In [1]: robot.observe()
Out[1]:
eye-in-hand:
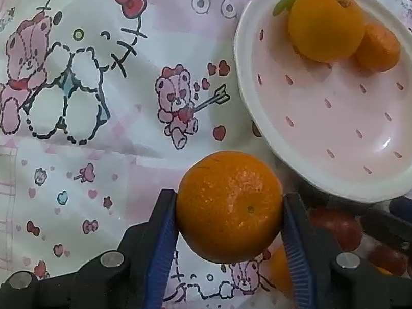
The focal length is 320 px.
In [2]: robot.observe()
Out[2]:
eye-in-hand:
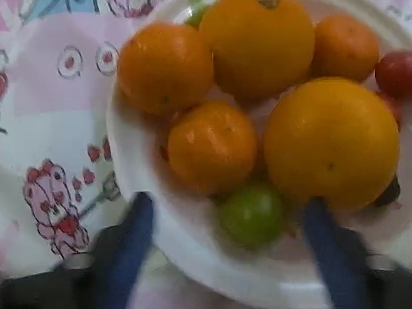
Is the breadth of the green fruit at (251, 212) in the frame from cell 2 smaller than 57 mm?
Yep

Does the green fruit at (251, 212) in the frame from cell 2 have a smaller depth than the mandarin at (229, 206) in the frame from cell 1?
Nope

